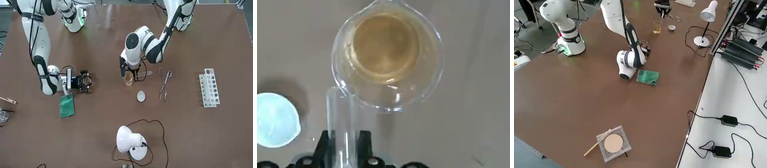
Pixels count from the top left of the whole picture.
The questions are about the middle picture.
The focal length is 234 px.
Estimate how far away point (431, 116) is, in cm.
27.5
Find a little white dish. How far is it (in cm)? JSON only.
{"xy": [269, 120], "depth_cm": 26.5}
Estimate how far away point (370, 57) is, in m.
0.241
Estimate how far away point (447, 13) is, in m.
0.245
